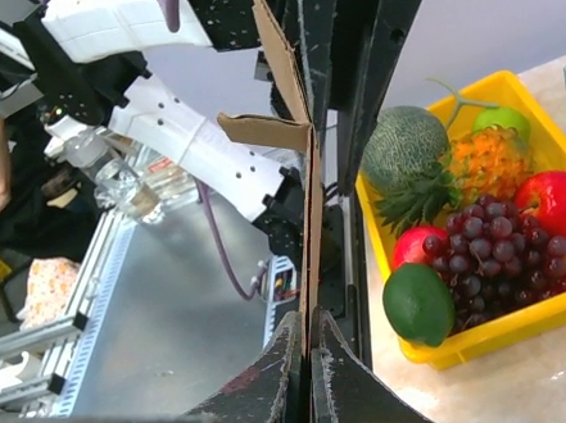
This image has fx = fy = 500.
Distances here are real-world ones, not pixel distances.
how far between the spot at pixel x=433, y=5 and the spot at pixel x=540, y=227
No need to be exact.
approx 17 inches

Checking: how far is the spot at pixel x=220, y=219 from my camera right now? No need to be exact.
It's roughly 36 inches from the lens.

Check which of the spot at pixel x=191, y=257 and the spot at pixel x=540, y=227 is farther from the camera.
Probably the spot at pixel x=191, y=257.

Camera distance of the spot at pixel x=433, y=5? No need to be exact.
It's about 30 inches away.

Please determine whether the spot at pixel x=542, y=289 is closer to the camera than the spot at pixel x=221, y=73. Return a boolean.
true

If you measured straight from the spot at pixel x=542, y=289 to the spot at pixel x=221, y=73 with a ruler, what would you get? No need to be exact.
Around 24 inches.

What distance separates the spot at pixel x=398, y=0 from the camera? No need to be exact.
The depth is 10 inches.

